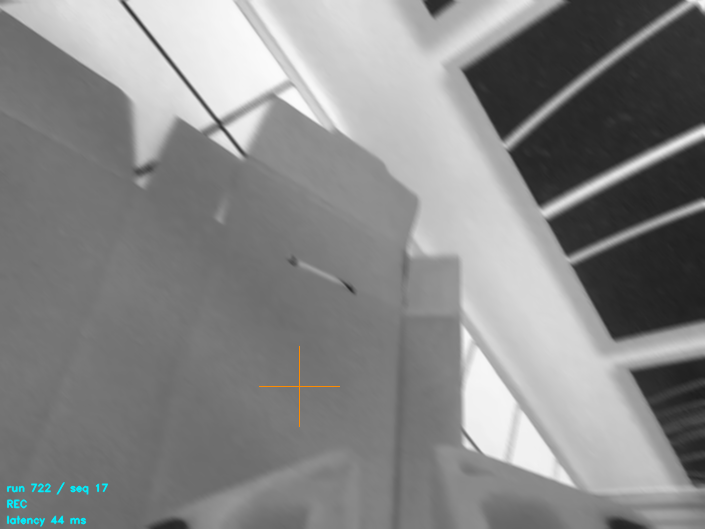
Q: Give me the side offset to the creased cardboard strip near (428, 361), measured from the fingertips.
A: Right: 3.0 cm.
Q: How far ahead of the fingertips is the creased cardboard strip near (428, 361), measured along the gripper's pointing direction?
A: Approx. 23.7 cm.
